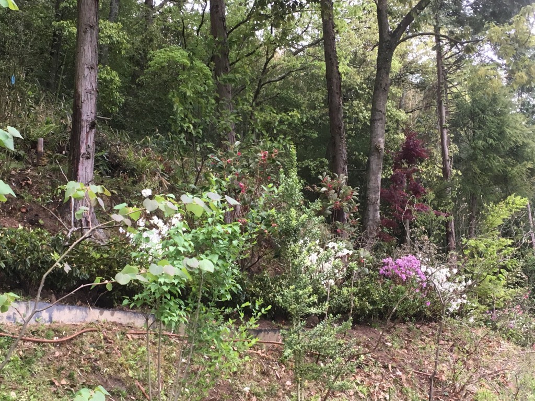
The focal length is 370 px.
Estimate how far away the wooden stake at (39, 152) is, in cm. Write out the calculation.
Edges: (40, 137), (40, 164)
Actual span ≈ 38.4 cm
Apparent span = 164 − 137 = 27 px
Depth = focal length × actual span ÷ apparent span = 370 × 38.4 ÷ 27 = 526.2 cm
